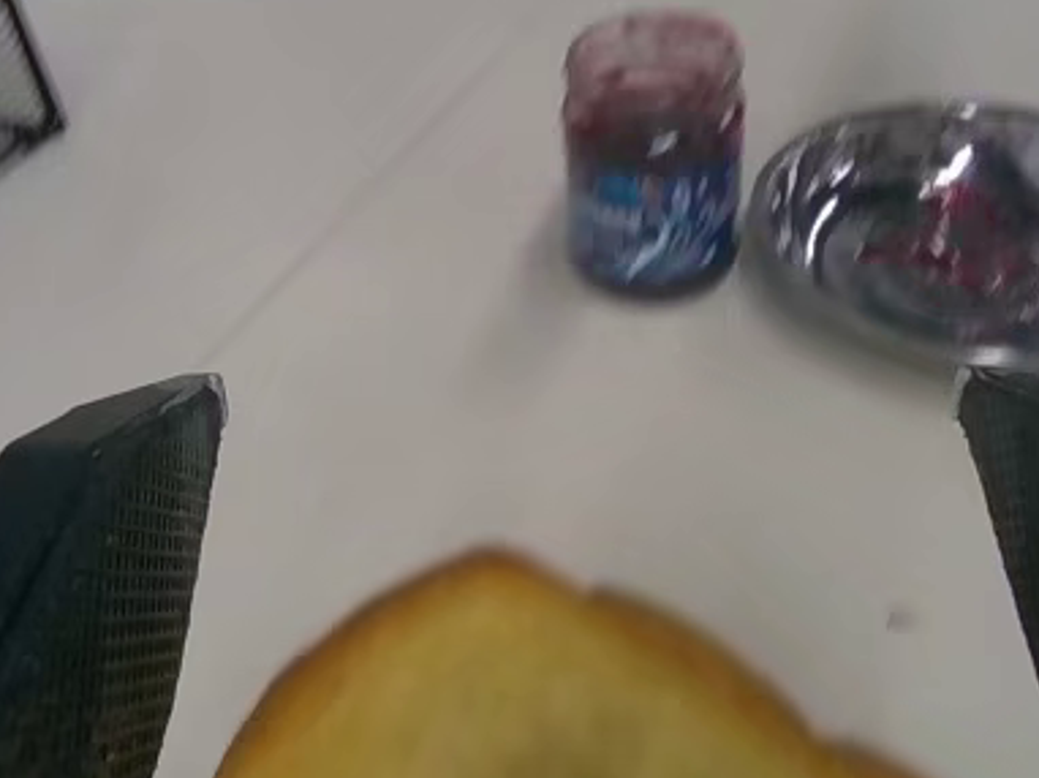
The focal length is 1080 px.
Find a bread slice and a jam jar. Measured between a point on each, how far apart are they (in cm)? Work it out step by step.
Bread slice: at (515, 768), depth ≈ 21.4 cm
Jam jar: at (654, 77), depth ≈ 31.3 cm
Gap in the image plane ≈ 16.5 cm
Depth gap = 31.3 - 21.4 = 9.9 cm
Total distance = √(gap in the image plane² + depth gap²) = √(16.5² + 9.9²) = 19.2 cm
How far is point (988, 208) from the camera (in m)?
0.359
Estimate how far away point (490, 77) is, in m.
0.489
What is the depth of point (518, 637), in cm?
23.7
